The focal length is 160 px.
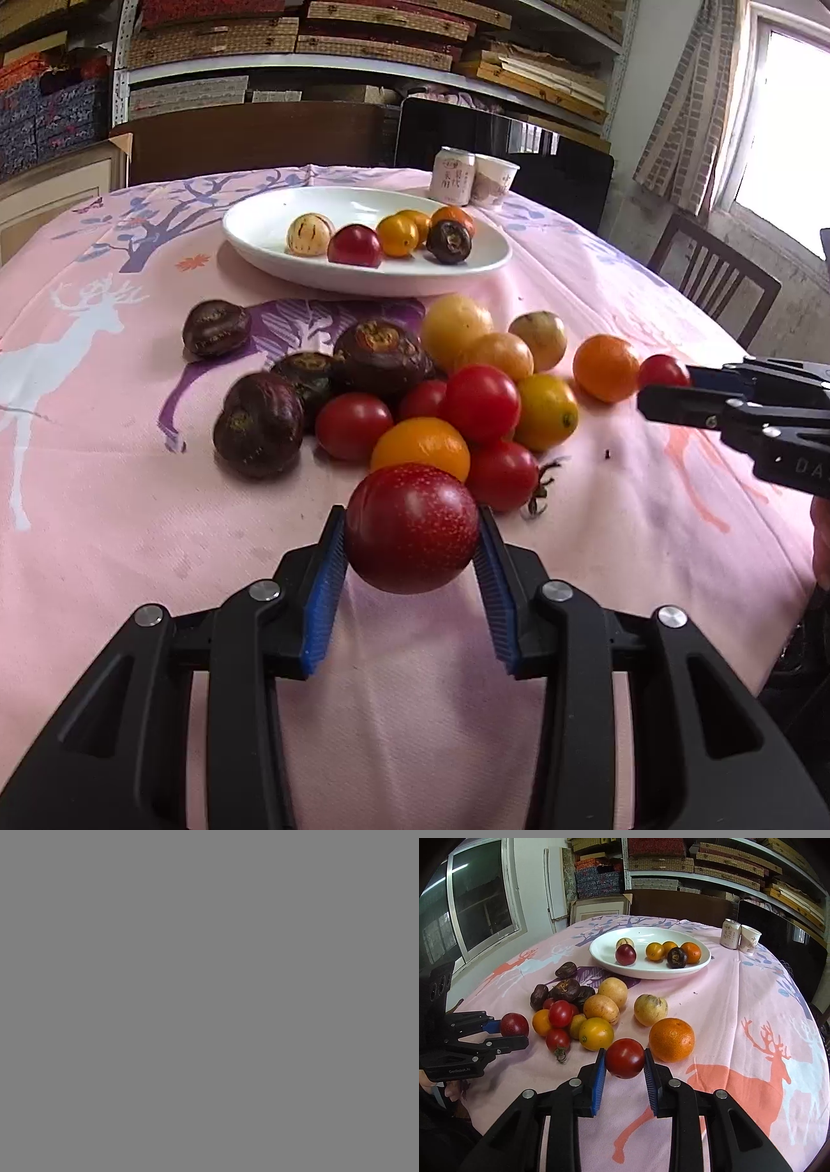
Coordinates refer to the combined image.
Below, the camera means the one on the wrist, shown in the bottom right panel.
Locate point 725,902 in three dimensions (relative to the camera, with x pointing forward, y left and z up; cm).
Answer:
(77.3, -73.9, 81.8)

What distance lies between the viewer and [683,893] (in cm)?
89.5

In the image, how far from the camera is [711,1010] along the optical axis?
0.682 feet

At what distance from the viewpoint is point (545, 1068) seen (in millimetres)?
156

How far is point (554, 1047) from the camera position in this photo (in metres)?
0.16

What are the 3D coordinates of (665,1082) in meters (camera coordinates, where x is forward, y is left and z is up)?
(0.082, -0.023, -0.039)

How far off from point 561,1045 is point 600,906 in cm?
144.5

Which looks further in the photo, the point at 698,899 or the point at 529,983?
the point at 698,899

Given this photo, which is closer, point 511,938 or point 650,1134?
point 650,1134

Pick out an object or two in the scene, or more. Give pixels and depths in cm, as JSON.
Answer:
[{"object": "white plate", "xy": [644, 971], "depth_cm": 22.6}, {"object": "red tomato", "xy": [625, 1058], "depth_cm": 10.7}, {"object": "pink tablecloth", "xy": [740, 1005], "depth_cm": 20.8}]

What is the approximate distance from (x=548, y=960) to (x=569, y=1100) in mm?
382

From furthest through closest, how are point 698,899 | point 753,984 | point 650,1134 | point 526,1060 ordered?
point 698,899 → point 753,984 → point 526,1060 → point 650,1134

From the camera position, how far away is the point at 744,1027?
0.584ft

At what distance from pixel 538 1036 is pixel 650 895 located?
4.344ft

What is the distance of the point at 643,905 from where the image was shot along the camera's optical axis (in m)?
1.09

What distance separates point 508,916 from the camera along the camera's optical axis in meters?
0.89

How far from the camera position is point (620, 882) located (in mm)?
1081

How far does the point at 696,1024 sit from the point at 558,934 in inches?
22.17
